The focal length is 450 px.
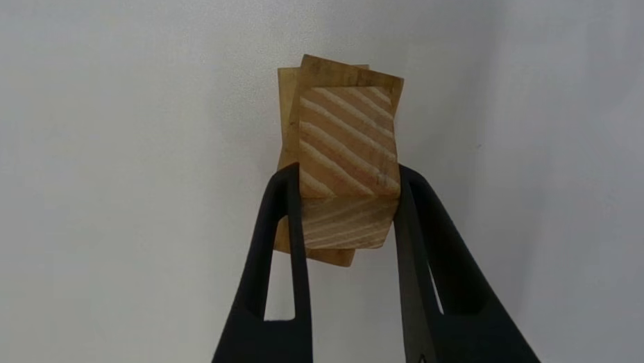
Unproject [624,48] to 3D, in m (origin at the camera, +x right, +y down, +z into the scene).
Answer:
(0.110, -0.048, 0.164)

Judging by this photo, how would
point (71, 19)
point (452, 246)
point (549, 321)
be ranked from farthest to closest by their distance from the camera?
point (549, 321)
point (71, 19)
point (452, 246)

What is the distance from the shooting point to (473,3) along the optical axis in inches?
6.37

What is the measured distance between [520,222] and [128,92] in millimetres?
163

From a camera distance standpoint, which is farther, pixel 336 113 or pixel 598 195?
pixel 598 195

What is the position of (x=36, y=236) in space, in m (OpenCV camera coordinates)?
(-0.122, 0.023, 0.189)

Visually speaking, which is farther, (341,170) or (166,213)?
(166,213)

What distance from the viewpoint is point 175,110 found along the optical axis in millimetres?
174

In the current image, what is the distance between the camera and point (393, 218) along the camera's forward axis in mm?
124

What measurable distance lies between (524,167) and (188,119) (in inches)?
5.20

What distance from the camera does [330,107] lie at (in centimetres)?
12.3

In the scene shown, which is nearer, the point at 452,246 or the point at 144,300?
the point at 452,246

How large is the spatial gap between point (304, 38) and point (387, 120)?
0.062 metres

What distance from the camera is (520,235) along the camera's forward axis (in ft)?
0.594

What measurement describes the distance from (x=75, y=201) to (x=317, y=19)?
0.123m

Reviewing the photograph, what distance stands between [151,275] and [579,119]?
184 millimetres

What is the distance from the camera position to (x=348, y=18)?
0.164 m

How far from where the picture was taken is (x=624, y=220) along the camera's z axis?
178 millimetres

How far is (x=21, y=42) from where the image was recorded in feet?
0.557

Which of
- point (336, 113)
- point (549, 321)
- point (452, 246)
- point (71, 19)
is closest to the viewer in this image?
point (452, 246)

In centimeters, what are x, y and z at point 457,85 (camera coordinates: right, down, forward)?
(5.0, -3.5, 16.9)

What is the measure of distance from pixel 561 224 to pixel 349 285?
0.089m

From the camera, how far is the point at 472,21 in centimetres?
16.3
